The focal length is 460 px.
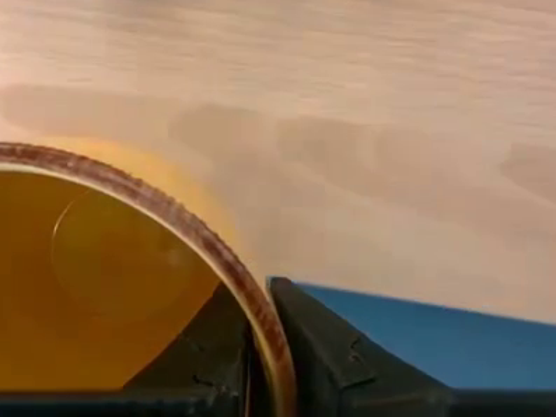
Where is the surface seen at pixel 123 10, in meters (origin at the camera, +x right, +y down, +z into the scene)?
(-0.064, -0.083, 0.183)

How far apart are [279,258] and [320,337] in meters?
0.100

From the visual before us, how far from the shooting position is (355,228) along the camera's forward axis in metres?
0.176

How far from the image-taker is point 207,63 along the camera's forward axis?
18.2cm

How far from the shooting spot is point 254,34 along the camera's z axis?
184 millimetres

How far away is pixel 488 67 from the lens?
18.7 cm

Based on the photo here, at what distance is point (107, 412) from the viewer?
0.108ft

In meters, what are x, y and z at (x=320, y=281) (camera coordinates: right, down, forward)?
(0.015, 0.028, 0.173)

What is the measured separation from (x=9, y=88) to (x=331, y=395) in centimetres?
18.5

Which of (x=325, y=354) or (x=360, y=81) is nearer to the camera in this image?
(x=325, y=354)

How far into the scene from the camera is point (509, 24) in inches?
7.46

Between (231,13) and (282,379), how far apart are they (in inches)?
6.09

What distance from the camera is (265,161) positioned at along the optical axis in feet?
0.584

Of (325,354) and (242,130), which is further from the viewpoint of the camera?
(242,130)

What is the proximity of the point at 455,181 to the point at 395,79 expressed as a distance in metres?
0.045

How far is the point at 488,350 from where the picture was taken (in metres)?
0.181
